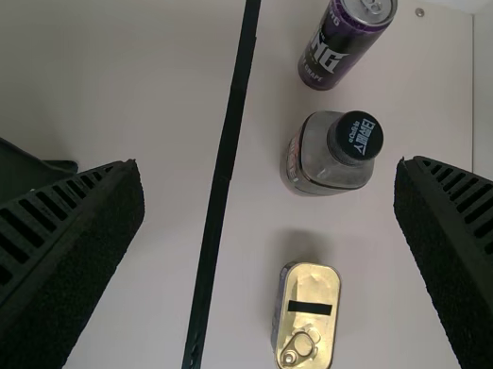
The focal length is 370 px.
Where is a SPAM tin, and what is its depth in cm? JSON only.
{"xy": [308, 315], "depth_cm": 35.2}
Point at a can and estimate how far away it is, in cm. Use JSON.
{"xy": [337, 37], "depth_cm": 34.2}
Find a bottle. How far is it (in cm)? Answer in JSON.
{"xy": [324, 166], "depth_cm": 29.9}
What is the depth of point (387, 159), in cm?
45.6
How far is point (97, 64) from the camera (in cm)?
40.6
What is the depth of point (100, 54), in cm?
40.9
